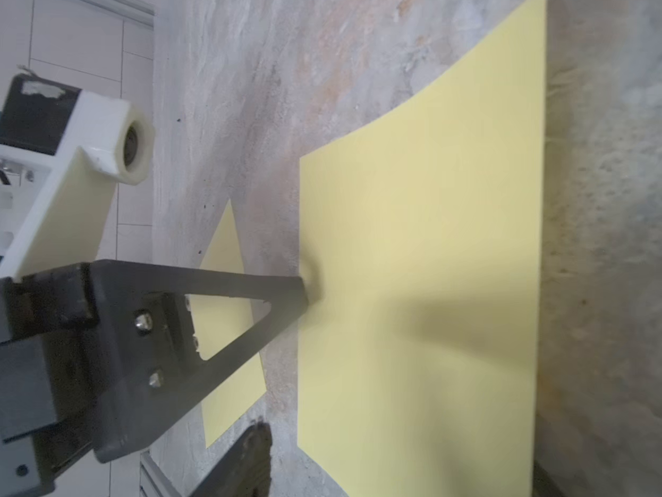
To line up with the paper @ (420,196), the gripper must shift right.
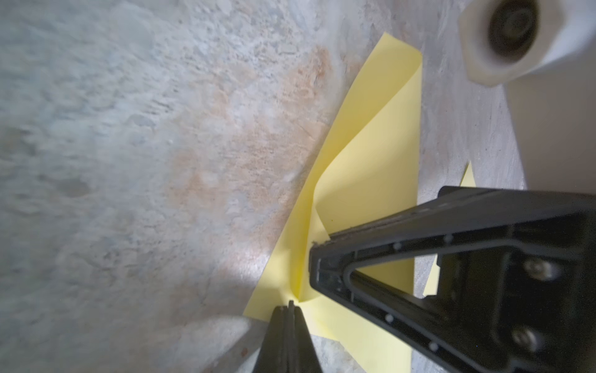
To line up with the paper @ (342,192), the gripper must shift right.
